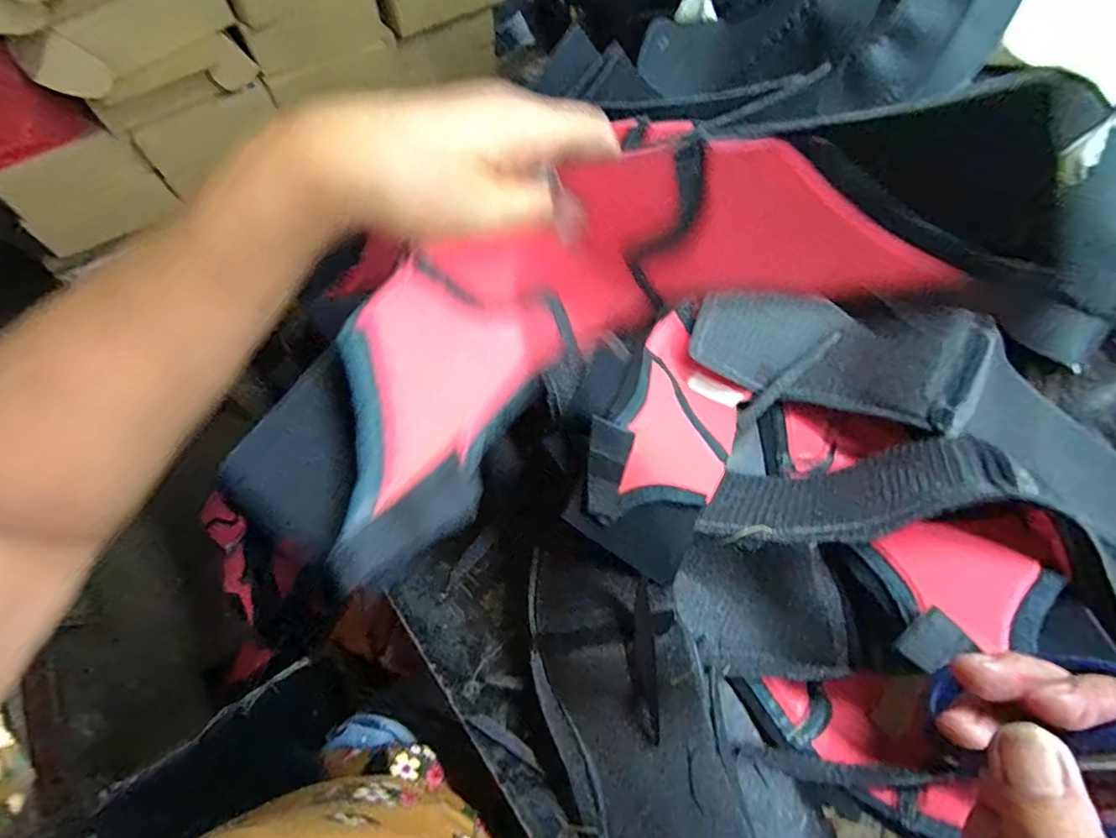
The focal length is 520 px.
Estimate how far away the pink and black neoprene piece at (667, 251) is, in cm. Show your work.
Edges: (219, 481), (1051, 91)
Real span ≈ 41.5 cm
Span in the image = √((1051 - 219)² + (481 - 91)²) = 919 px
Depth = focal length × real span / span in the image = 520 × 41.5 / 919 = 23.5 cm
